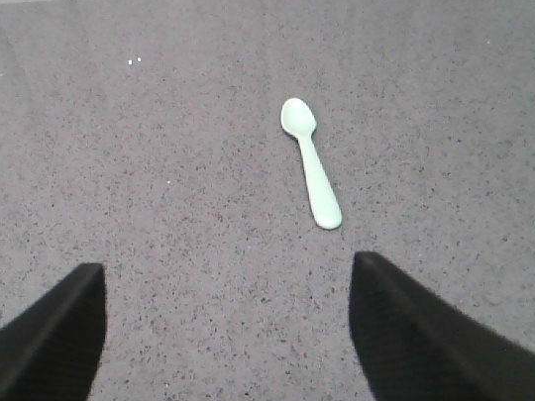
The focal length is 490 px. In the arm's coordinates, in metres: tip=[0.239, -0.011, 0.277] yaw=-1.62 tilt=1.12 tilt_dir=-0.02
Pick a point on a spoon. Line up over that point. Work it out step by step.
Spoon: pixel (297, 118)
Spot straight below the gripper: below the image
Error right in the image ≈ 0.062 m
Error up in the image ≈ 0.294 m
Image right, in the arm's axes = (cos(yaw), sin(yaw)) = (cos(-1.62), sin(-1.62)) = (-0.049, -0.999)
Image up, in the arm's axes = (-sin(yaw), cos(yaw)) = (0.999, -0.049)
Move = error right × image right + error up × image up = 0.062 × (-0.049, -0.999) + 0.294 × (0.999, -0.049) = (0.291, -0.076) m
Goal = tip + move = (0.239, -0.011) + (0.291, -0.076) = (0.530, -0.087) m
Distance to move = √(0.291² + (-0.076)²) = 0.301 m
Lined up before the move (within 0.02 m)? 0.301 ≥ 0.02, so no
